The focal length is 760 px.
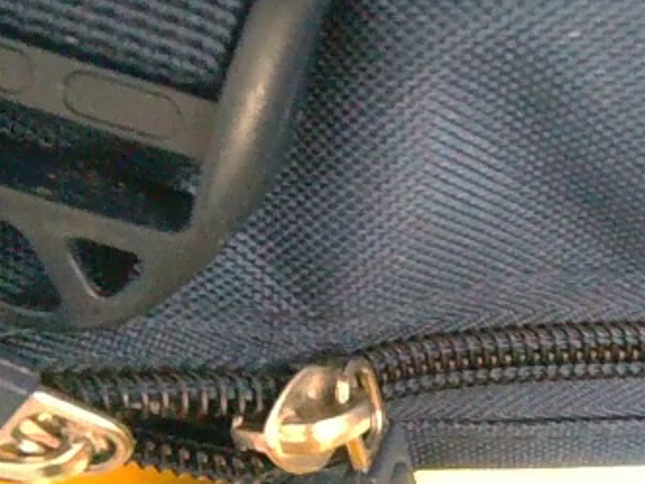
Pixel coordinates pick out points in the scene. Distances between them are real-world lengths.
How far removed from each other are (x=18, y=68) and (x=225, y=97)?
1.8 cm

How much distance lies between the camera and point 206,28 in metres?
0.07

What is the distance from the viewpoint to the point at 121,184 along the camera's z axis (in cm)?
7.7

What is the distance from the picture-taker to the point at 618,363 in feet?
0.34

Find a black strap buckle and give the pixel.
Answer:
(86, 62)

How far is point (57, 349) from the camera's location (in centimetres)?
8.8

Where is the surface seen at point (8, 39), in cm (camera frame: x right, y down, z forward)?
(-2.7, -1.7, 7.0)

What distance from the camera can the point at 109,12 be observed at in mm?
68

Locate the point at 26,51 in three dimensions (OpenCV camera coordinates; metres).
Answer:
(-0.026, -0.016, 0.070)

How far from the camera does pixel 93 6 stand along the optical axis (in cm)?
6.8

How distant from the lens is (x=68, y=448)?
3.47 inches

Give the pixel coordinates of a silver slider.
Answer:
(316, 417)

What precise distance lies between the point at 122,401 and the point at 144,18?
0.04 meters

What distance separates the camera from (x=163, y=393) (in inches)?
3.55
